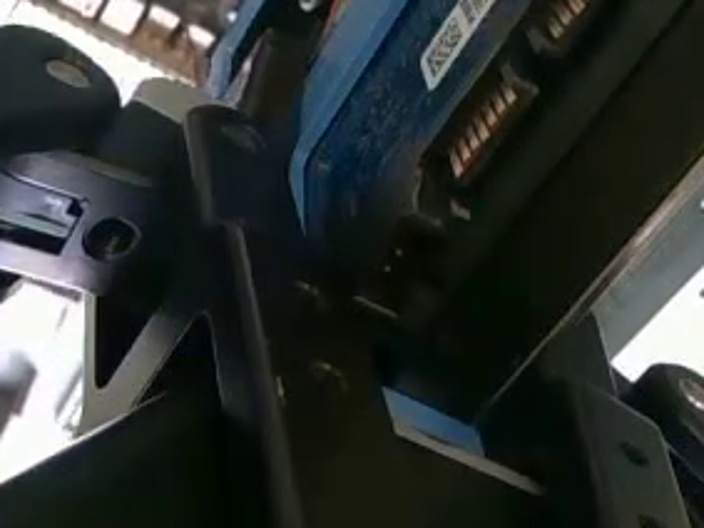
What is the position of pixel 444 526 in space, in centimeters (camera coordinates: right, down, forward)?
(0.8, 2.2, 8.5)

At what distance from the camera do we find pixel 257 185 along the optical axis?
0.338 ft

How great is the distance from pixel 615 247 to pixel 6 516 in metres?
0.06

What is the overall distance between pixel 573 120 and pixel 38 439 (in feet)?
1.97

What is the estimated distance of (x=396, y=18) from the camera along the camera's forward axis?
0.378 feet

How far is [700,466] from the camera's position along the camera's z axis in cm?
11.2

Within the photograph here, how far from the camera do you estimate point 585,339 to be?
0.12m

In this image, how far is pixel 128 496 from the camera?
0.236ft

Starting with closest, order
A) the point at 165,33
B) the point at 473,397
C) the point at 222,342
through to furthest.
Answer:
the point at 222,342 → the point at 473,397 → the point at 165,33

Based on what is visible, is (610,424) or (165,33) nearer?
(610,424)

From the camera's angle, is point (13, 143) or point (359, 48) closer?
point (13, 143)

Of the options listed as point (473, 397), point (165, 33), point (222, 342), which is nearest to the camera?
point (222, 342)

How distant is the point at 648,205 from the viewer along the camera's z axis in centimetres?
9.2

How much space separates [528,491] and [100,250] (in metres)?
0.05

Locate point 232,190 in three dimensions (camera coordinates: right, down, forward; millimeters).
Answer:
(-12, -8, 100)

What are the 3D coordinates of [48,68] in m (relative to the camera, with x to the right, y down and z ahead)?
(-0.032, -0.020, 0.100)

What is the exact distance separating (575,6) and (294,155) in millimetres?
43

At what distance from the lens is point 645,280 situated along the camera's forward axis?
0.39 metres

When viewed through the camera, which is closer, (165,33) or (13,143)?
(13,143)

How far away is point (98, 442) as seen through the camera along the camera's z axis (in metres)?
0.07

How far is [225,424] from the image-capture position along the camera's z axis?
3.18 inches
